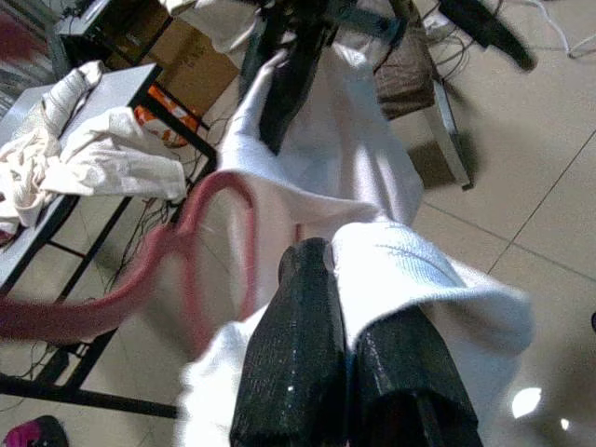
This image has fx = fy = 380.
Between pixel (349, 61) and pixel (499, 291), the one more in the foreground is pixel (499, 291).
A string stretched from pixel (343, 127) to pixel (544, 203) would measure 0.85 m.
The photo places pixel (275, 88) at a depth of 0.20 m.
In camera coordinates, pixel (343, 127) has a depth of 0.23 m.
The z-distance from the camera to pixel (319, 66) is 0.21 m.
The distance separating pixel (349, 61) and pixel (319, 66) is roughly 0.02 m.
The distance from the camera to pixel (544, 203) is 0.88 m.
From the viewpoint of this photo, pixel (256, 372) is 0.06 m away.
